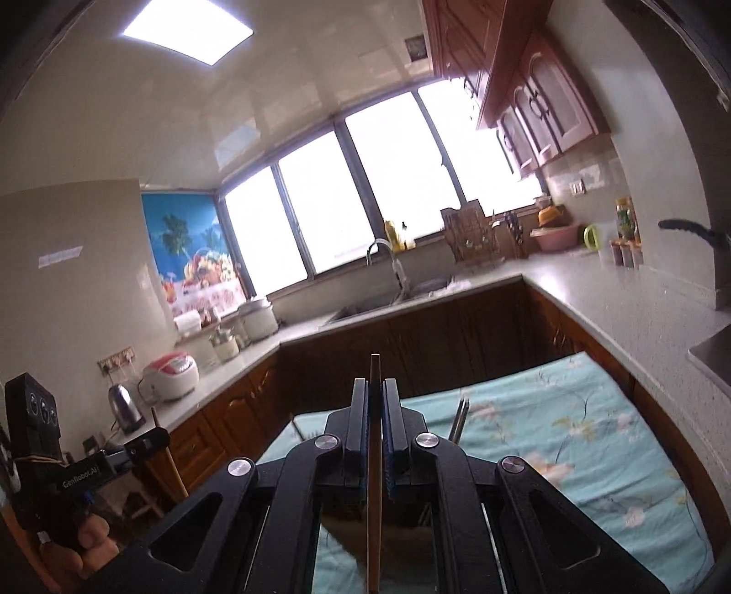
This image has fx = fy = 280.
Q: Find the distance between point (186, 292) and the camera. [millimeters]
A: 1772
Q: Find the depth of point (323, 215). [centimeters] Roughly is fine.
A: 212
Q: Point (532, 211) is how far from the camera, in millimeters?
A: 1494
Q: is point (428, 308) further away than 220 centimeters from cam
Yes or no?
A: no
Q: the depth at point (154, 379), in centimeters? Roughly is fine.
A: 107
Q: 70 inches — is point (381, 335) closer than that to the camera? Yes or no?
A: yes
